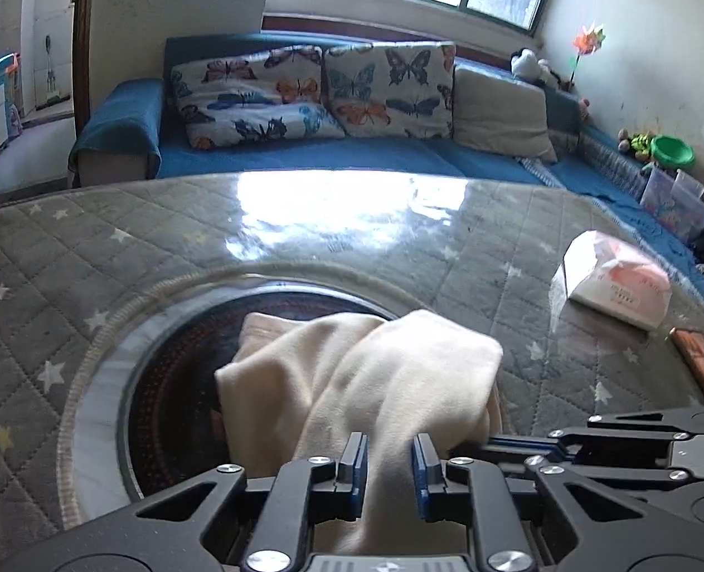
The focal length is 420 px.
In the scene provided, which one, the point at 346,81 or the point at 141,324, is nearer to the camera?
the point at 141,324

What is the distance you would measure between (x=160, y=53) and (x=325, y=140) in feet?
2.85

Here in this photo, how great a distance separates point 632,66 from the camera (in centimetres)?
187.0

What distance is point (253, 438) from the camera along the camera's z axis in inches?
7.82

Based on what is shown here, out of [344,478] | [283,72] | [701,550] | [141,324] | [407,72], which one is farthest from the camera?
[407,72]

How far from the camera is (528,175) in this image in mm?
1705

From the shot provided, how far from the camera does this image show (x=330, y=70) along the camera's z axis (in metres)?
1.61

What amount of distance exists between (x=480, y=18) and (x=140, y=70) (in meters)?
2.21

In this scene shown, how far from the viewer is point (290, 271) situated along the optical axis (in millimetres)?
360

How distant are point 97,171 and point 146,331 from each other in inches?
36.89

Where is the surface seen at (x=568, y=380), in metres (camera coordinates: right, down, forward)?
(0.182, 0.076, 0.307)

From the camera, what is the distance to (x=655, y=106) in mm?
1796

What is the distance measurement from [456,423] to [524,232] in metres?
0.40

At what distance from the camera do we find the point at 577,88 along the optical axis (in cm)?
232.6

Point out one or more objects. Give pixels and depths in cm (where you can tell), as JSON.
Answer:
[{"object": "phone", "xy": [702, 360], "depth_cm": 35.1}, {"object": "cream garment", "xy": [387, 374]}, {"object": "blue sofa", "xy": [331, 146], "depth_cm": 149.5}]

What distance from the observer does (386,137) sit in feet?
5.53

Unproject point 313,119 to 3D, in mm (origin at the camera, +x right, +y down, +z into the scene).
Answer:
(-156, -644, 1502)

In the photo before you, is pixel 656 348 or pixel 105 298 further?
pixel 656 348
